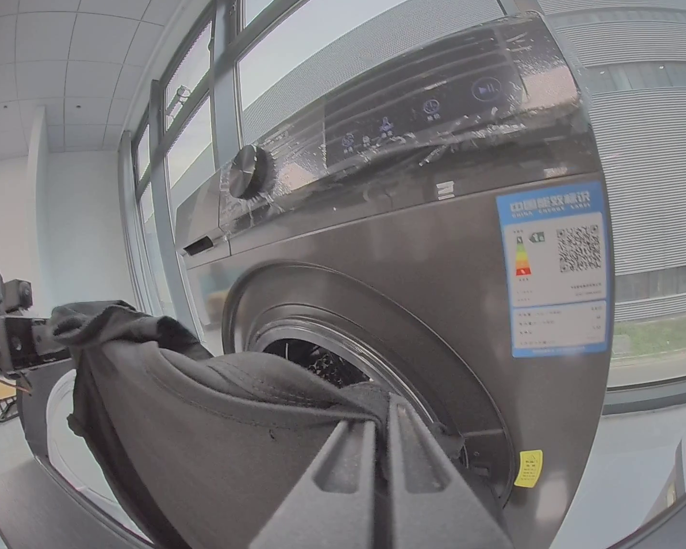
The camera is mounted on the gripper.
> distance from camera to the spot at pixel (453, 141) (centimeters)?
Depth: 13 cm.
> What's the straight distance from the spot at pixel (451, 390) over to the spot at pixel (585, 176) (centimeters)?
About 18 cm, straight-line.
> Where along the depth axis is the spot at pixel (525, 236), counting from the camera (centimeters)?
Estimated at 12 cm.
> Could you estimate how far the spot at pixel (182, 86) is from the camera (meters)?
I'd say 1.50 m.
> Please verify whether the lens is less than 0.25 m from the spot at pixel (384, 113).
Yes
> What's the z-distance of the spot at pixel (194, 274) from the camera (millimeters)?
Its depth is about 420 mm.
